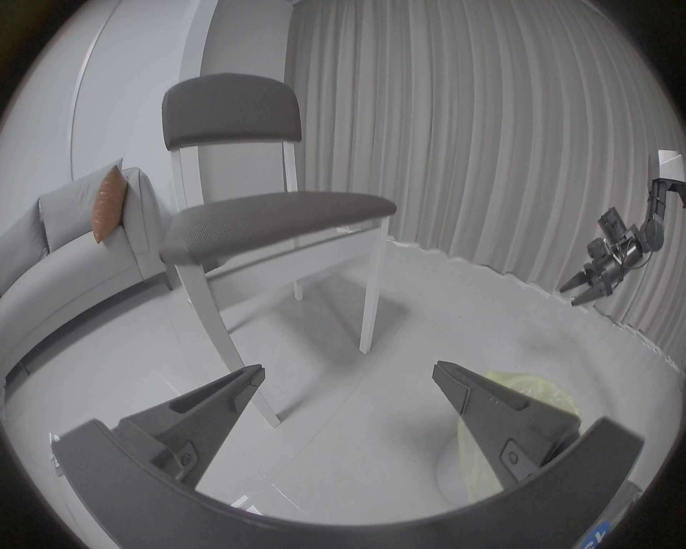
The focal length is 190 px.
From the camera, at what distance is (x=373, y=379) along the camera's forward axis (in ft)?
1.550

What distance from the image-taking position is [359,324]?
0.666 m

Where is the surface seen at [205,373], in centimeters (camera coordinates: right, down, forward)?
(-41.5, 29.8, 43.5)

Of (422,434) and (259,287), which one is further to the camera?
(422,434)

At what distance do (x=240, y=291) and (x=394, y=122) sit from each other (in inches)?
60.39

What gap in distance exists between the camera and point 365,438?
33.4cm

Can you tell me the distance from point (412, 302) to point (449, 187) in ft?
2.908

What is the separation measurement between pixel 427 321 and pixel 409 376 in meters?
0.270

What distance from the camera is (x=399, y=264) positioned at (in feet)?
3.616

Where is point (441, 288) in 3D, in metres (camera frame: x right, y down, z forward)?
(0.510, 0.070, 0.878)

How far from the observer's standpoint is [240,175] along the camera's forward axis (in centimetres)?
154.8

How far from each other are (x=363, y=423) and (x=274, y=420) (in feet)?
0.686

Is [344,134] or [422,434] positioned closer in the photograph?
[422,434]

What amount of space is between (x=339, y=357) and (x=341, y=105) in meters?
1.835

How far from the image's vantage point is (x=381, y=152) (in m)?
1.235

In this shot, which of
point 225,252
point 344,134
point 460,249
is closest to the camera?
point 225,252

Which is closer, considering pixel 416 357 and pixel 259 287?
pixel 259 287

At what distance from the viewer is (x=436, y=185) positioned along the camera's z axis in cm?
110.8

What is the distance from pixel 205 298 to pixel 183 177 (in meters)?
0.998

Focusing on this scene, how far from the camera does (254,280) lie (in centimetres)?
20.4

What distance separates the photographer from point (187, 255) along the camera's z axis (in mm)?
133

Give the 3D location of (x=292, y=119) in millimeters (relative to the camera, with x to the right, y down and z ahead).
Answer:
(-151, -470, 441)

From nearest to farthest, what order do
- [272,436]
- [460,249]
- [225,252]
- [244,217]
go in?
[225,252]
[244,217]
[272,436]
[460,249]
